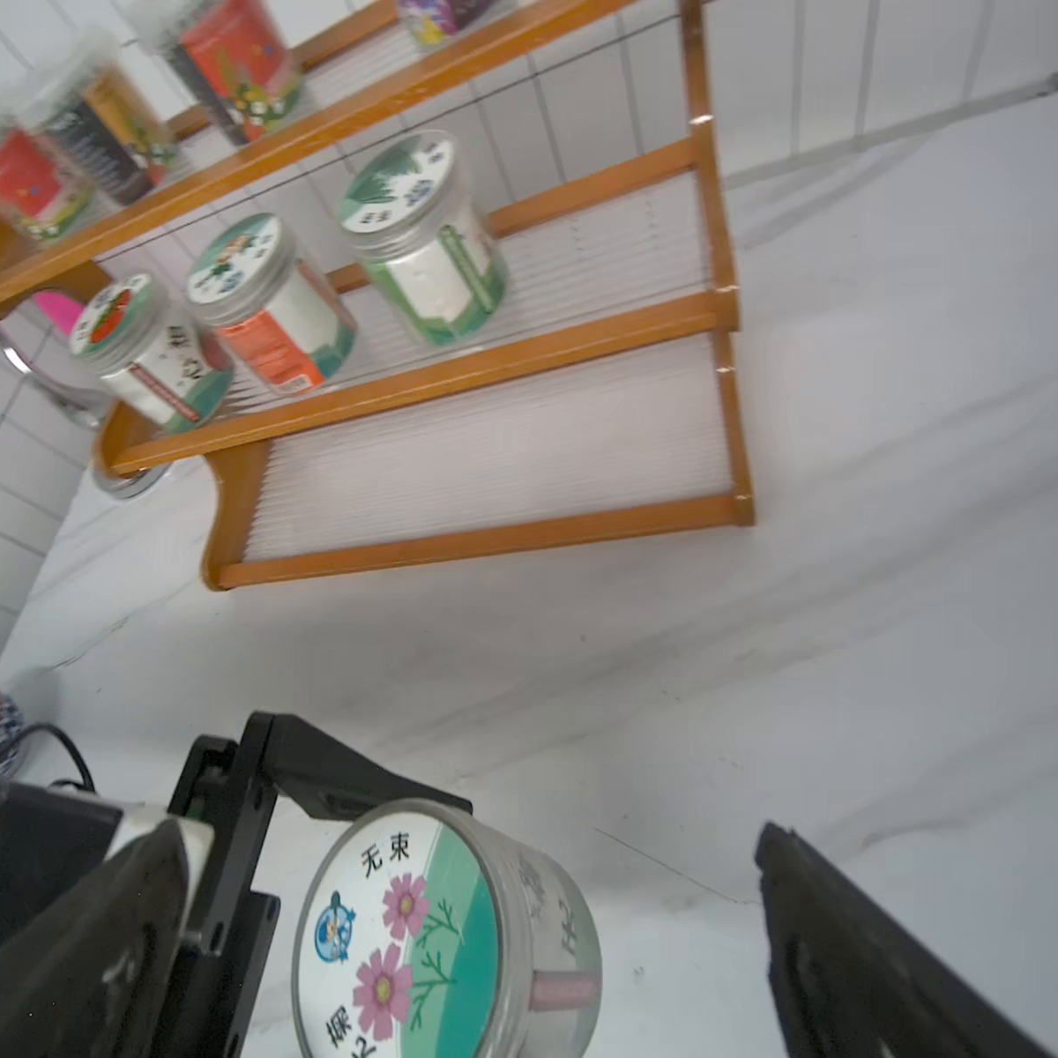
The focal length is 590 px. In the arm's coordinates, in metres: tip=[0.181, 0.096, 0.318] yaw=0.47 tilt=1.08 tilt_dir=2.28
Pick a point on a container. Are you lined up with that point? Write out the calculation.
Container: pixel (446, 960)
Spot straight below the gripper: (682, 915)
Gap right in the picture ≈ -0.046 m
Gap up in the picture ≈ -0.015 m
Picture right, in the arm's axes = (cos(yaw), sin(yaw)) = (cos(0.47), sin(0.47)) = (0.892, 0.453)
Picture up, in the arm's axes = (-sin(yaw), cos(yaw)) = (-0.453, 0.892)
Move = gap right · picture right + gap up · picture up = -0.046 · (0.892, 0.453) + (-0.015) · (-0.453, 0.892) = (-0.034, -0.034) m
New position = tip + move = (0.181, 0.096) + (-0.034, -0.034) = (0.147, 0.062) m
Distance to move = √((-0.034)² + (-0.034)²) = 0.048 m
Lined up (within 0.02 m)? 0.048 ≥ 0.02, so no
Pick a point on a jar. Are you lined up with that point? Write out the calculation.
Jar: pixel (257, 292)
Spot straight below the gripper: (682, 915)
Gap right in the picture ≈ -0.173 m
Gap up in the picture ≈ 0.303 m
Picture right, in the arm's axes = (cos(yaw), sin(yaw)) = (cos(0.47), sin(0.47)) = (0.892, 0.453)
Picture up, in the arm's axes = (-sin(yaw), cos(yaw)) = (-0.453, 0.892)
Move = gap right · picture right + gap up · picture up = -0.173 · (0.892, 0.453) + 0.303 · (-0.453, 0.892) = (-0.292, 0.192) m
New position = tip + move = (0.181, 0.096) + (-0.292, 0.192) = (-0.111, 0.288) m
Distance to move = √((-0.292)² + 0.192²) = 0.349 m
Lined up (within 0.02 m)? 0.349 ≥ 0.02, so no
